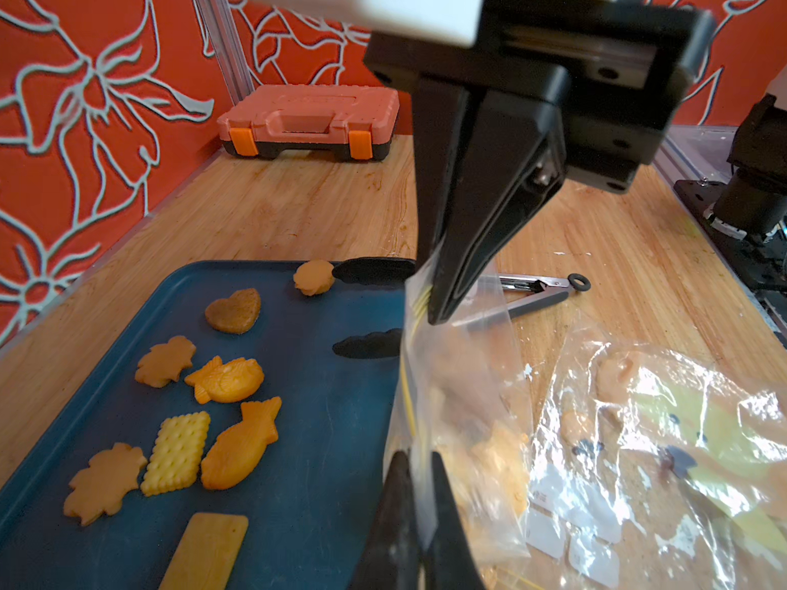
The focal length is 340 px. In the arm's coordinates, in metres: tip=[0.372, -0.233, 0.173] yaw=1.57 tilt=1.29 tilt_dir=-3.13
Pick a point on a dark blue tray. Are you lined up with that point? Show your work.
Dark blue tray: pixel (306, 497)
Where the gripper would land if lowered straight down: (435, 570)
Gap right in the picture ≈ -0.084 m
Gap up in the picture ≈ 0.035 m
Picture right, in the arm's axes = (cos(yaw), sin(yaw)) = (cos(1.57), sin(1.57)) = (0.001, 1.000)
Picture up, in the arm's axes = (-sin(yaw), cos(yaw)) = (-1.000, 0.001)
Move = gap right × picture right + gap up × picture up = -0.084 × (0.001, 1.000) + 0.035 × (-1.000, 0.001) = (-0.035, -0.084) m
Target = tip + move = (0.372, -0.233) + (-0.035, -0.084) = (0.337, -0.317) m
Distance to move = √((-0.035)² + (-0.084)²) = 0.091 m
Lined up (within 0.02 m)? 0.091 ≥ 0.02, so no
